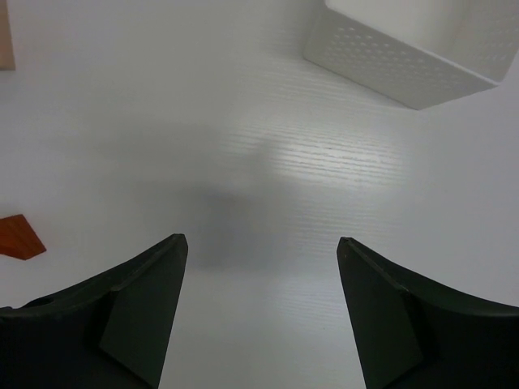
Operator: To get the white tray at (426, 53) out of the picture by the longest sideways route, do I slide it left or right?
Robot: left
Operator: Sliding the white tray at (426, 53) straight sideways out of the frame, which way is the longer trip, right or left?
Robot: left
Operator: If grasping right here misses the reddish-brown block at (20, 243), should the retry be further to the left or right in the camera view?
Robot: left
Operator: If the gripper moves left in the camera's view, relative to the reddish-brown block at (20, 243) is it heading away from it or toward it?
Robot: toward it
